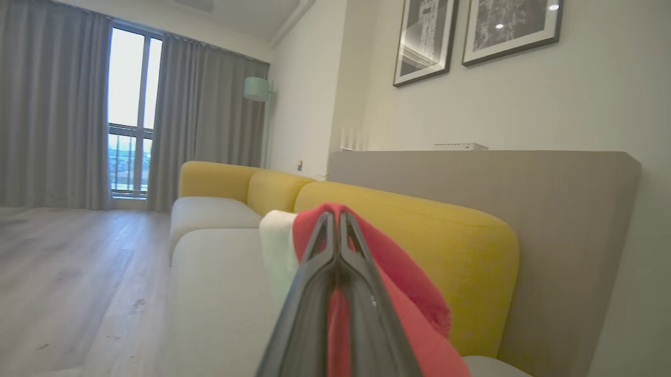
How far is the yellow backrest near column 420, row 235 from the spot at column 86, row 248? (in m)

Roughly 2.17 m in a straight line.

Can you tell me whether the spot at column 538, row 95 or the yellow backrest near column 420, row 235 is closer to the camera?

Should be the yellow backrest near column 420, row 235.

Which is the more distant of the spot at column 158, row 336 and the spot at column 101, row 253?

The more distant is the spot at column 101, row 253.

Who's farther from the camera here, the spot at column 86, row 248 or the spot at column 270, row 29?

Probably the spot at column 270, row 29.

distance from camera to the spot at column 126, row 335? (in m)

The depth is 0.97 m.

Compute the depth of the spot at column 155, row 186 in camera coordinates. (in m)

Somewhere near 2.95 m.

